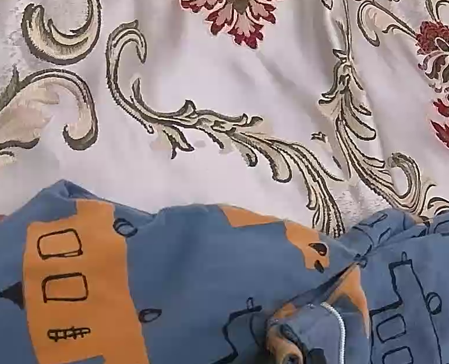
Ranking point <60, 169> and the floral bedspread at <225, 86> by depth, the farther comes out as the floral bedspread at <225, 86>.
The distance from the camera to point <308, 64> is 27.6 cm.
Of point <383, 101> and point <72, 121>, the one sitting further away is point <383, 101>.
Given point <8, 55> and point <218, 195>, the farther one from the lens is point <218, 195>.
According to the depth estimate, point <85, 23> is 19.5 cm from the camera.
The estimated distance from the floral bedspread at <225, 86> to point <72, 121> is 9.1 cm.
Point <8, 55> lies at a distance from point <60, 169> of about 5.9 cm.
